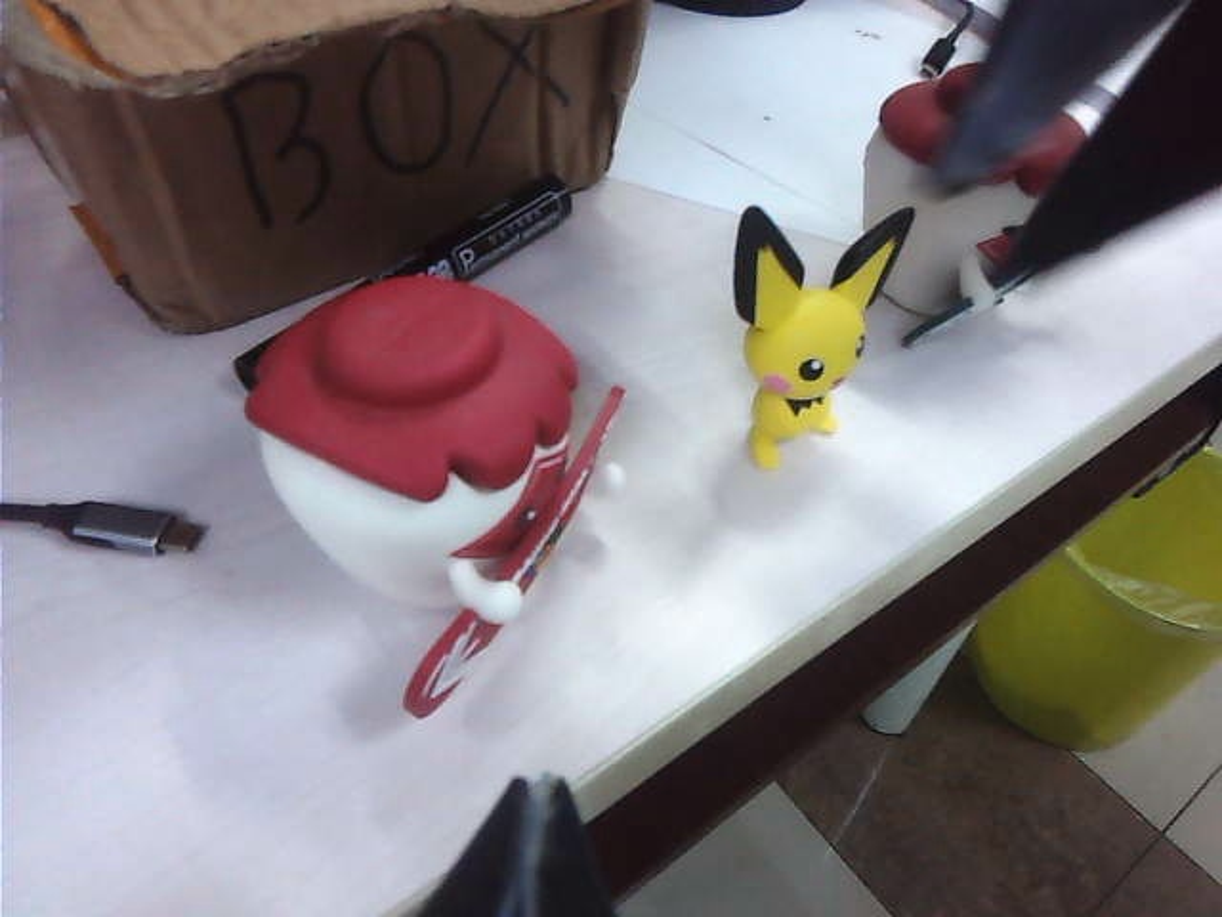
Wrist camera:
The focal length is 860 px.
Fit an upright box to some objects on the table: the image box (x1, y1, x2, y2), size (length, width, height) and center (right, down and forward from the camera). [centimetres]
1. red and white figurine: [246, 277, 622, 716]; [6.2, 6.0, 7.4]; [-3.6, 0.7, 19.0] cm

